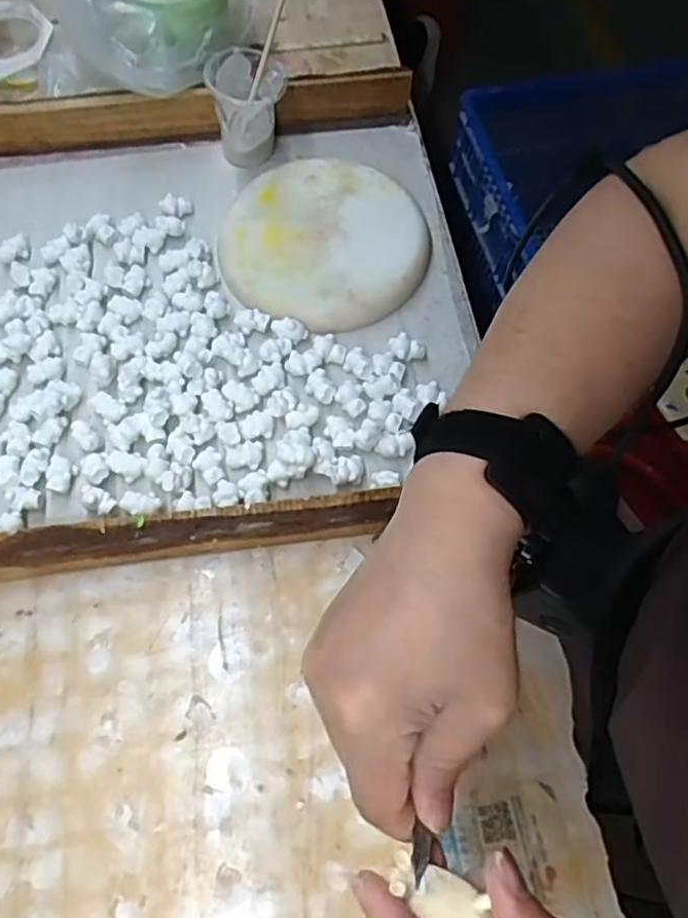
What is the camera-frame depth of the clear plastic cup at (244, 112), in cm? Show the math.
Edges: (231, 47), (264, 164)
Real span across the line of sight: about 10.2 cm
Span in pixels = sqrt((264 - 231)^2 + (164 - 47)^2) = 122 px
Focal length: about 670 px
Depth = focal length * real span / span in pixels = 670 * 10.2 / 122 = 56.0 cm
